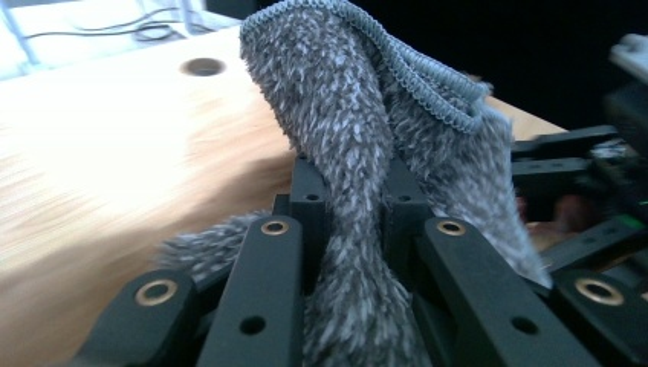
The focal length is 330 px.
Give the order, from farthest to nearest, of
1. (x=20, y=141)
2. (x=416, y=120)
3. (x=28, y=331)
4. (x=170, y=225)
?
(x=20, y=141), (x=170, y=225), (x=28, y=331), (x=416, y=120)

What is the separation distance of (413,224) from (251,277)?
4.3cm

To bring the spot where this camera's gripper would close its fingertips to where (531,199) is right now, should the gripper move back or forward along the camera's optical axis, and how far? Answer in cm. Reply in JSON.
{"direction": "forward", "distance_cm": 7.7}

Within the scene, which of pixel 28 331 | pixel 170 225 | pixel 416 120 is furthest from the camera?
pixel 170 225

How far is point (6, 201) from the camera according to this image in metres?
0.238

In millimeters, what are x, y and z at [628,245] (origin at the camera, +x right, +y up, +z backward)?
(132, -27, -143)

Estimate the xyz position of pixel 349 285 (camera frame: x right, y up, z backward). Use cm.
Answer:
(0.6, -2.4, -7.7)

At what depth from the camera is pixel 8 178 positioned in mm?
252

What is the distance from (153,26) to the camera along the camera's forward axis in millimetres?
1876

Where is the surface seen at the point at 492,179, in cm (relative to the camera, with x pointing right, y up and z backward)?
(5.7, 0.1, -11.3)

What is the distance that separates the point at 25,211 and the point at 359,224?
0.265 m

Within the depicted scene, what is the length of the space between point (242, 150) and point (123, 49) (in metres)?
1.795

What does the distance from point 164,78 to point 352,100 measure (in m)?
0.352

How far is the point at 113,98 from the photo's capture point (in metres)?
0.340

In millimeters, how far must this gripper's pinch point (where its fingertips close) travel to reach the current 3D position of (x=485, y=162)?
53

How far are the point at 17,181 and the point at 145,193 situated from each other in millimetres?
97

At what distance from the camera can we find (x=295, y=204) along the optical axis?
83 millimetres

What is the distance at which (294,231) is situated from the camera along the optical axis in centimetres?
7.5

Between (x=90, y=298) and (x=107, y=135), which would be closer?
(x=90, y=298)

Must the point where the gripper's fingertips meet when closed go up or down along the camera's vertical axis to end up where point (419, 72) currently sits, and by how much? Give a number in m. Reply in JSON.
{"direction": "up", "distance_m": 0.037}

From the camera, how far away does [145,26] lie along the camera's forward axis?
1866mm

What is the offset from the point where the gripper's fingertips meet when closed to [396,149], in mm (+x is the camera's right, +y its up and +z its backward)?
(21, 8, -10)

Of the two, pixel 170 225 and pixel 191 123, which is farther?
pixel 191 123

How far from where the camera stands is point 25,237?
218 mm

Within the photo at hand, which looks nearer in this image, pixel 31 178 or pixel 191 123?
pixel 31 178

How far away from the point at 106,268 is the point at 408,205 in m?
0.209

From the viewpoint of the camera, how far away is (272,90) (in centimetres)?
10.6
